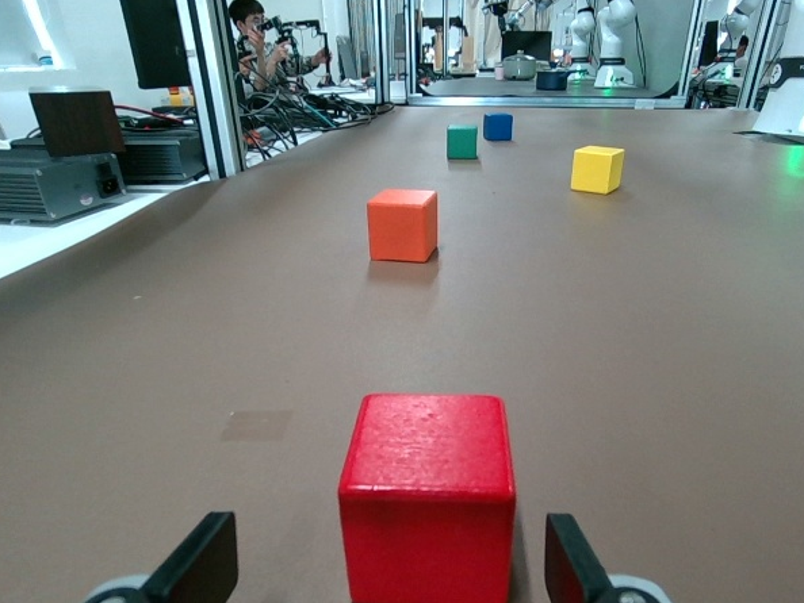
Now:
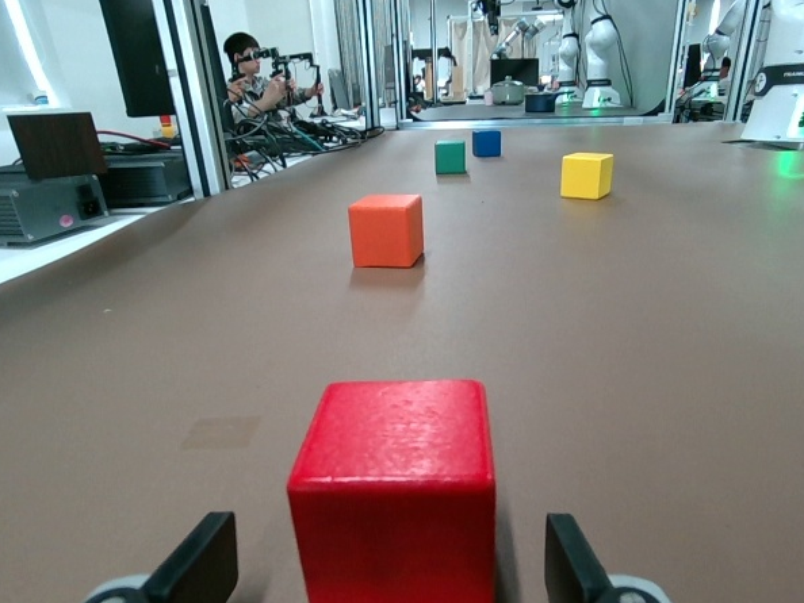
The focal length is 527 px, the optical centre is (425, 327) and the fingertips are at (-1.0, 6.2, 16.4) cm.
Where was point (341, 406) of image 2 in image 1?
[378, 417]
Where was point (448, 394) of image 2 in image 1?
[472, 409]
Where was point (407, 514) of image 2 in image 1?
[439, 518]
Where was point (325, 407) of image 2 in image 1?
[364, 418]
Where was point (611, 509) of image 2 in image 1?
[609, 510]
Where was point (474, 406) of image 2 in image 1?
[495, 421]
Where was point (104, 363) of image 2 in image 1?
[140, 351]
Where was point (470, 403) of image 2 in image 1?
[492, 419]
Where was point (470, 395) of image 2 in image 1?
[492, 411]
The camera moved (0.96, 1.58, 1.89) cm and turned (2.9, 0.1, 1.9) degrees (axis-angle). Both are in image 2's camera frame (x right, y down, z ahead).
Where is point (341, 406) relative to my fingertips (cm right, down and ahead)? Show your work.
Match in image 1: (378, 417)
Lens distortion: small
Without the rotation = (378, 417) rotated by (-2.9, -0.1, -1.9) degrees = (380, 446)
Disparity in y = 446 - 406 = 40 px
Pixels from centre = 446 - 327 = 119 px
Depth = (focal length · move down - pixels from centre · move ahead) / disparity = (527 · 1.58 - 119 · 1.89) / 40 = (832.66 - 224.91) / 40 = 607.75 / 40 = 15.2 cm
Right of the camera = (x - centre x) · depth / focal length = (341 - 425) · 15.2 / 527 = -2.4 cm
Down from the camera = (y - centre y) · depth / focal length = (406 - 327) · 15.2 / 527 = 2.3 cm
Offset = (right, down, depth) - fingertips = (-2.4, 2.3, 15.2) - (-1.0, 6.2, 16.4) = (-1.4, -3.9, -1.2) cm
Would closing now pinch that exact spot? no
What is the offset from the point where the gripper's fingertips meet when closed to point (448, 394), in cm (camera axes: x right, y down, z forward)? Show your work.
Match in image 1: (472, 409)
Lens distortion: small
Without the rotation = (472, 409) rotated by (-2.9, -0.1, -1.9) degrees = (475, 435)
Disparity in y = 435 - 394 = 41 px
Pixels from centre = 435 - 327 = 108 px
Depth = (focal length · move down - pixels from centre · move ahead) / disparity = (527 · 1.58 - 108 · 1.89) / 41 = (832.66 - 204.12) / 41 = 628.54 / 41 = 15.3 cm
Right of the camera = (x - centre x) · depth / focal length = (448 - 425) · 15.3 / 527 = 0.7 cm
Down from the camera = (y - centre y) · depth / focal length = (394 - 327) · 15.3 / 527 = 1.9 cm
Offset = (right, down, depth) - fingertips = (0.7, 1.9, 15.3) - (-1.0, 6.2, 16.4) = (1.7, -4.3, -1.1) cm
Would closing now pinch that exact spot? no
